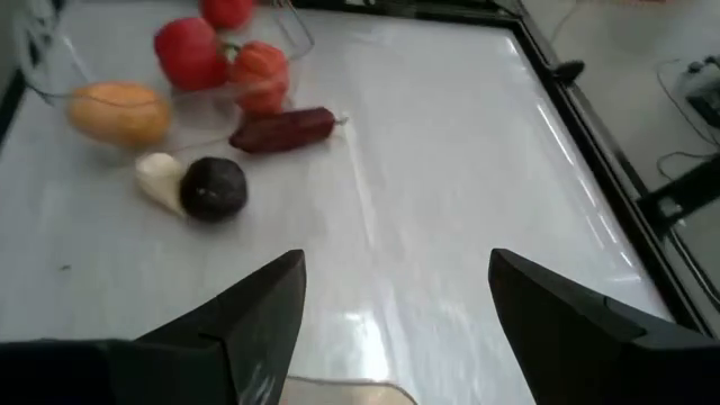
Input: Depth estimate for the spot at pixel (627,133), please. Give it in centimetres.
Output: 206.8 centimetres
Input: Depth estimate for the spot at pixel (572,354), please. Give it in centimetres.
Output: 7.0 centimetres
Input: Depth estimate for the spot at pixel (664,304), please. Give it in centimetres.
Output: 42.8 centimetres
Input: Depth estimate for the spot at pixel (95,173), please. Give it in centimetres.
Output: 37.5 centimetres
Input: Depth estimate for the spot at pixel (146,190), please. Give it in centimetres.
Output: 35.7 centimetres
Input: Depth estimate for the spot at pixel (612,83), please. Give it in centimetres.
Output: 230.6 centimetres
